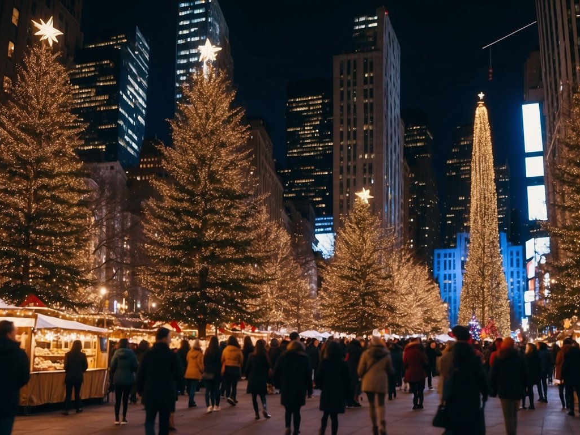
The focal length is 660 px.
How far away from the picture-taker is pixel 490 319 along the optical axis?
212ft

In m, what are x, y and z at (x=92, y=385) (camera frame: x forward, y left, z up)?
(18.86, 5.62, -4.77)

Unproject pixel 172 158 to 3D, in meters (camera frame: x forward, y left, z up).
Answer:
(31.09, 5.52, 2.78)

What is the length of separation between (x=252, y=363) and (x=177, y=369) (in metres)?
5.22

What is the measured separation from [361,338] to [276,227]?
3244 centimetres

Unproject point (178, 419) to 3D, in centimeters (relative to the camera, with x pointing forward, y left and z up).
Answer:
(1511, 255, -462)

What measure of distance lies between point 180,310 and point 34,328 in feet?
44.0

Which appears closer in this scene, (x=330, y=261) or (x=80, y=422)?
(x=80, y=422)

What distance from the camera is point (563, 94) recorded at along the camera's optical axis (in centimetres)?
6877

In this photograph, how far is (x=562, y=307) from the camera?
2852cm

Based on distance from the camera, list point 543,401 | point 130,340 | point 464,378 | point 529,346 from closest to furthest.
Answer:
1. point 464,378
2. point 529,346
3. point 543,401
4. point 130,340

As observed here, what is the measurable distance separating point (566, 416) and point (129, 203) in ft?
104

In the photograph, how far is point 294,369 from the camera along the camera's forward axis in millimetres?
10993

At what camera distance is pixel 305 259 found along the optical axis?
7535 cm

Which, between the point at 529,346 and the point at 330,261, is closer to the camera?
the point at 529,346

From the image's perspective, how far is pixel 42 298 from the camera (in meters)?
26.3

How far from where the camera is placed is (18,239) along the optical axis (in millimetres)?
26015

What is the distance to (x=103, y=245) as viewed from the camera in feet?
132

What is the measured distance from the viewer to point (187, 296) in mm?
29700

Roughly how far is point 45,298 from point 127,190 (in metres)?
26.3

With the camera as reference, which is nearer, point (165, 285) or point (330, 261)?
point (165, 285)

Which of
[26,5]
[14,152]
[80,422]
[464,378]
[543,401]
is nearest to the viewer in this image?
[464,378]

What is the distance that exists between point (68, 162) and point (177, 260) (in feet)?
20.8
